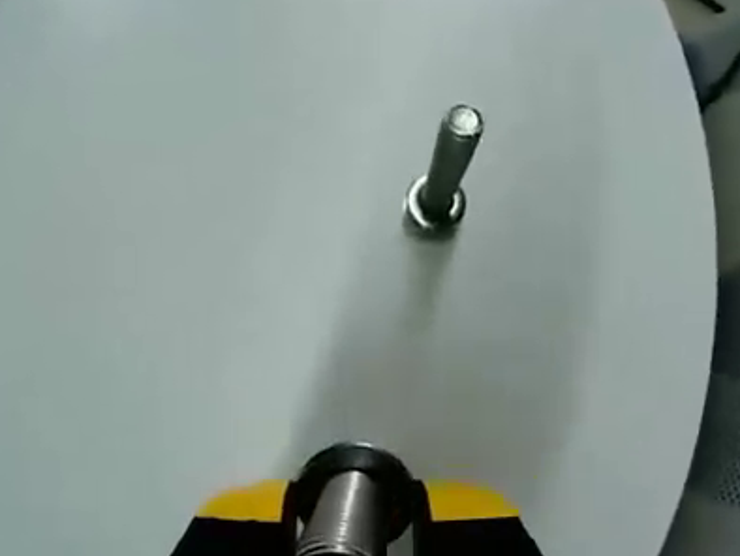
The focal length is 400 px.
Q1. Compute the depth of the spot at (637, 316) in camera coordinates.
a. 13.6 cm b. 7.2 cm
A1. a

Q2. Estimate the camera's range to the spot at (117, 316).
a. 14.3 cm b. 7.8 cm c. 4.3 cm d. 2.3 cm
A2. a

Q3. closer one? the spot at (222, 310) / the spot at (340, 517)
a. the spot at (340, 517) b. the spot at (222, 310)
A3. a

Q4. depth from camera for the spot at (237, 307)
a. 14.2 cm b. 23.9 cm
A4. a

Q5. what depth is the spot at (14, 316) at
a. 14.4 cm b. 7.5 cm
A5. a

